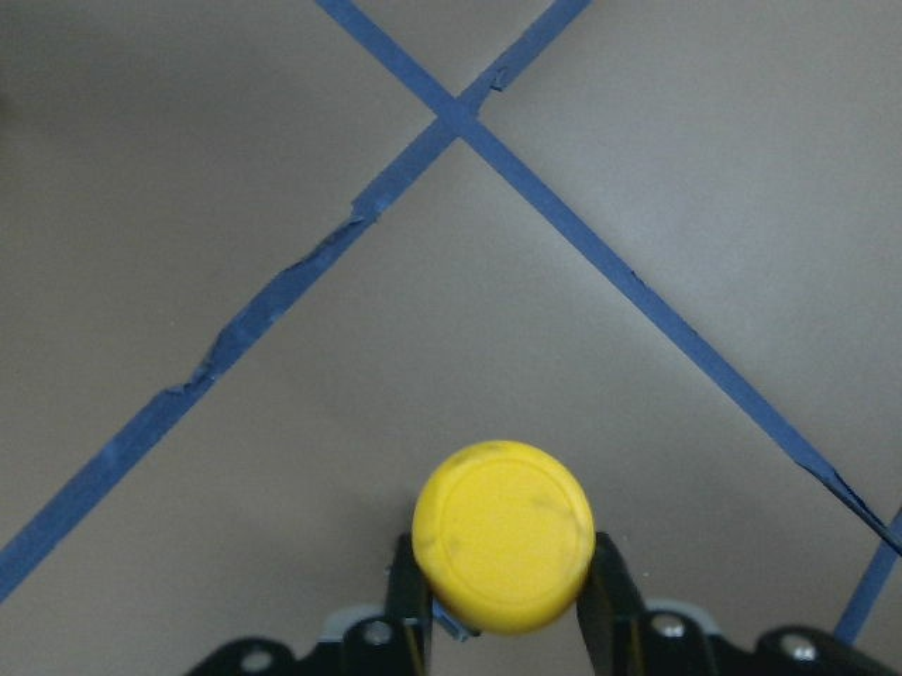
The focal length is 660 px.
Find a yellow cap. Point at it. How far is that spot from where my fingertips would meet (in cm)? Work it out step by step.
Where the fingertips would meet: pixel (502, 573), depth ≈ 16.0 cm
Yellow cap: pixel (502, 517), depth ≈ 15.0 cm
Forward = object depth - fingertip depth = 15.0 - 16.0 = -1.0 cm
Right of the fingertips ≈ -0.1 cm
Down from the fingertips ≈ -1.7 cm
Total distance = √(forward² + right² + down²) = √((-1.0)² + (-0.1)² + (-1.7)²) = 2.0 cm
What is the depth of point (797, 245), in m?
0.266
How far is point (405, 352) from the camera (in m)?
0.216
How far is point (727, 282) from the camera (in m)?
0.255
